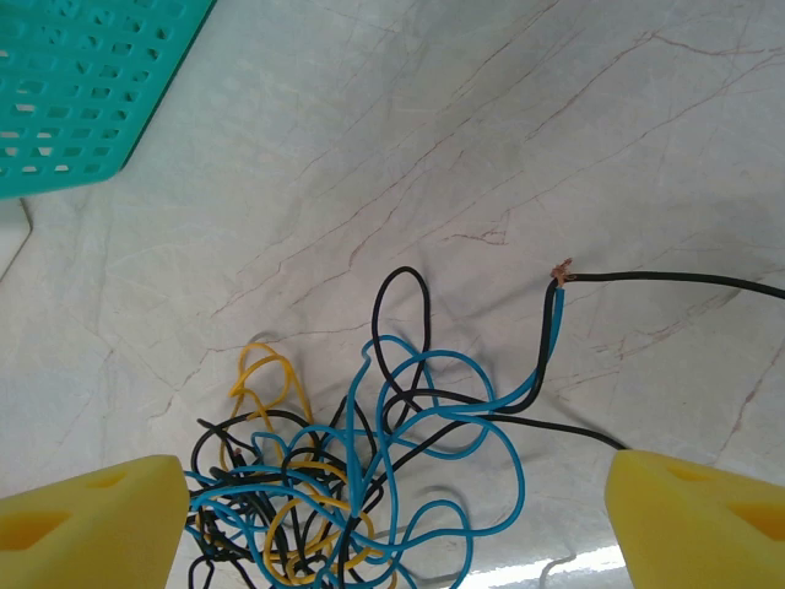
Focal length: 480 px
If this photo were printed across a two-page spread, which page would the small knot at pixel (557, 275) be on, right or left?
right
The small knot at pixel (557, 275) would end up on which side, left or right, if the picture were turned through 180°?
left
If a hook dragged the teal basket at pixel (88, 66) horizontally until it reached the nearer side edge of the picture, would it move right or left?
left
